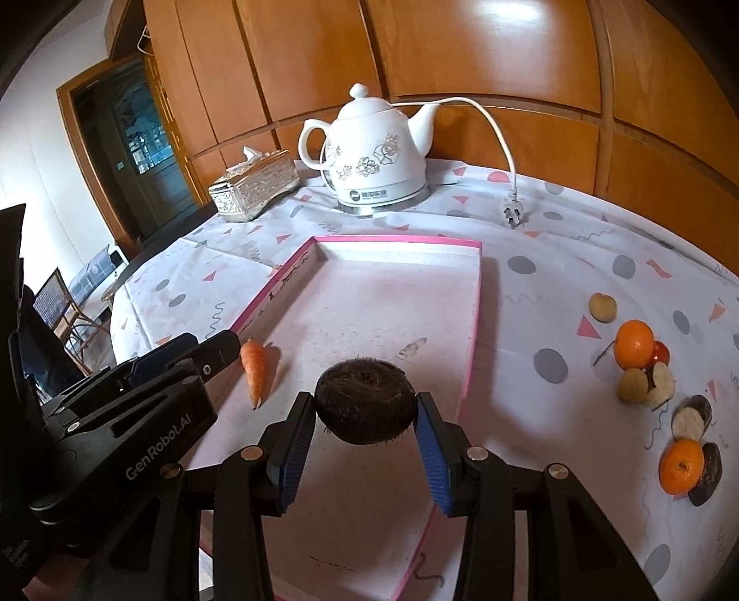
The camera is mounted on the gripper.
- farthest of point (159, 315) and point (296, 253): point (159, 315)
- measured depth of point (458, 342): 204mm
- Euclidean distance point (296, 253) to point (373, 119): 219mm
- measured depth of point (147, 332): 318mm
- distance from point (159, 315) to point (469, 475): 430mm
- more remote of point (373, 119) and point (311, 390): point (373, 119)
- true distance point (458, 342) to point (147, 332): 391mm
